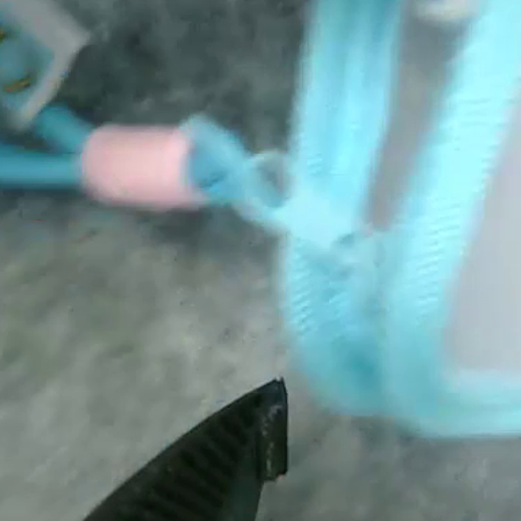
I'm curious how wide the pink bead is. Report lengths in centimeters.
2.6 centimetres
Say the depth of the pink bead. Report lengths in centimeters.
14.4 centimetres
